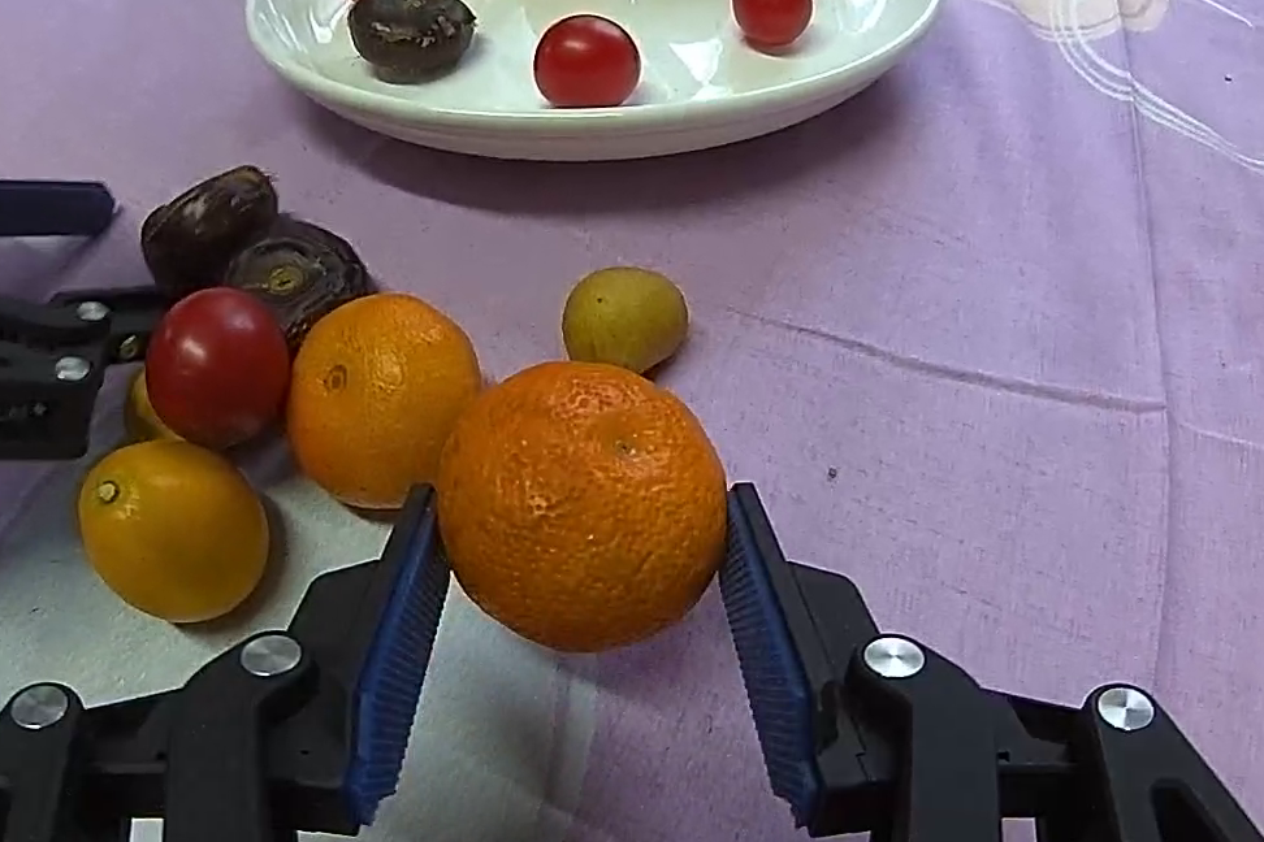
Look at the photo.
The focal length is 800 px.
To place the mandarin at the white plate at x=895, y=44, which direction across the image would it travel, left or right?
Right.
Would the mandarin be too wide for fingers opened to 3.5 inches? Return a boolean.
False
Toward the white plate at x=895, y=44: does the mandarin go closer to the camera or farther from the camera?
Farther.
